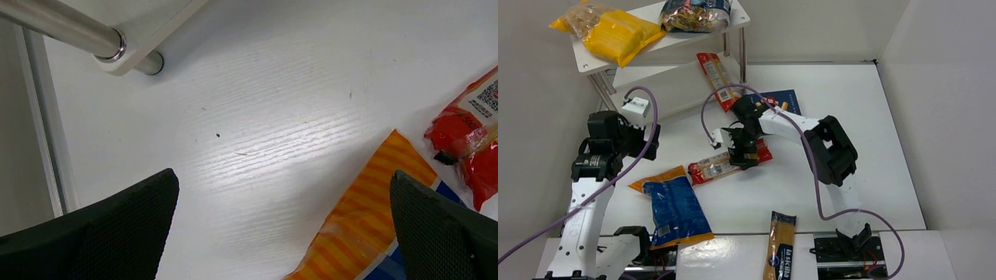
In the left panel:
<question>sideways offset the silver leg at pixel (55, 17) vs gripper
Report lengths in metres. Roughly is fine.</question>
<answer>Left: 0.15 m.</answer>
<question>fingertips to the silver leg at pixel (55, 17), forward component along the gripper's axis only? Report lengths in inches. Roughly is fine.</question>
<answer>5 in.</answer>
